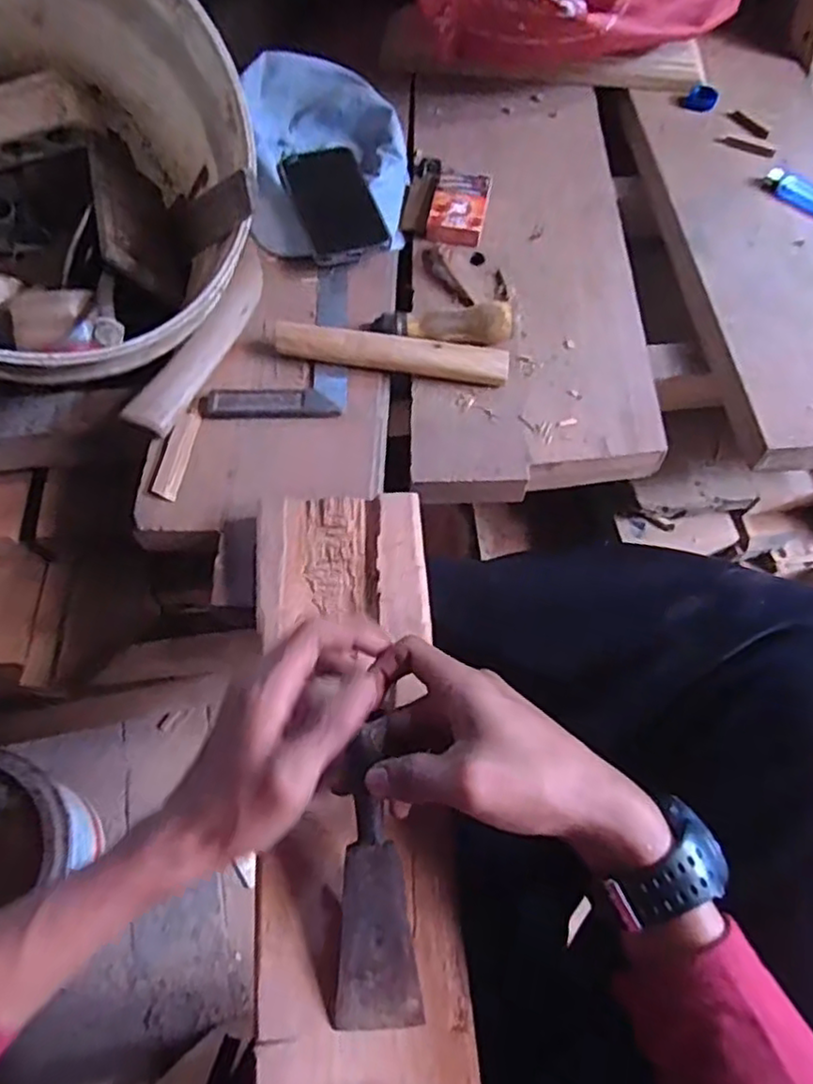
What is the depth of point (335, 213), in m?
0.638
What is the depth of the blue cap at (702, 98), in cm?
76.7
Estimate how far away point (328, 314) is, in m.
0.583
